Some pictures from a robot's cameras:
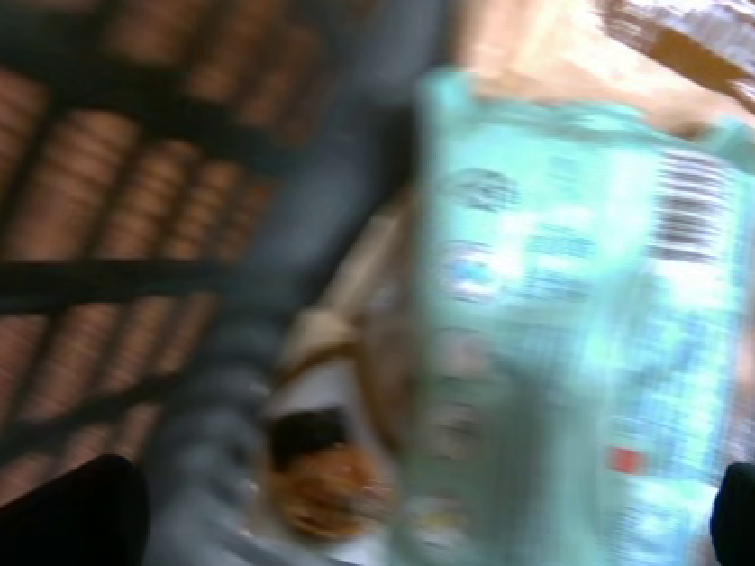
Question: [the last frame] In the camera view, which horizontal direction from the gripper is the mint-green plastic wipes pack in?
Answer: right

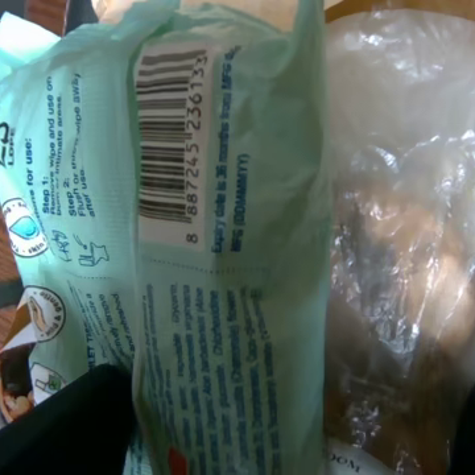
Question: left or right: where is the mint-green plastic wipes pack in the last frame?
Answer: left

